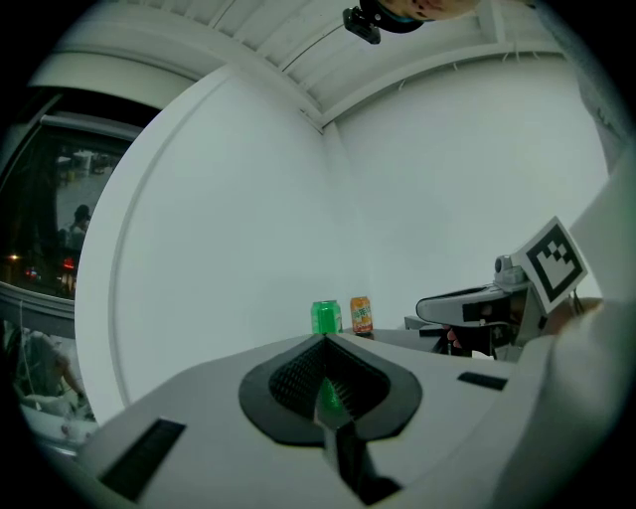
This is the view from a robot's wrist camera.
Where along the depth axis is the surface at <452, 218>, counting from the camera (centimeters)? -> 61.0 cm
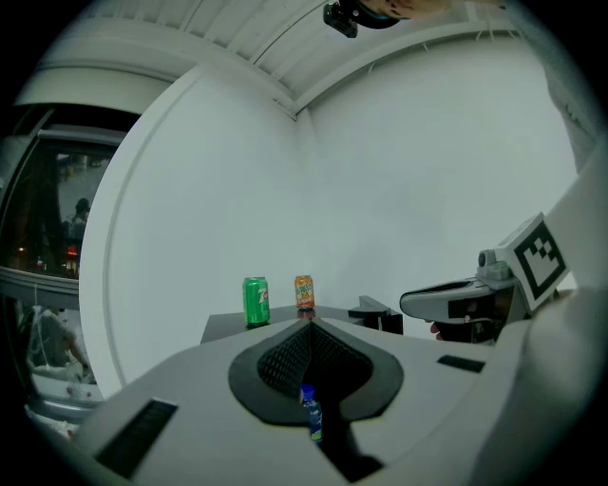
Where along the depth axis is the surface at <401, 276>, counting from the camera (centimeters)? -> 60.6 cm
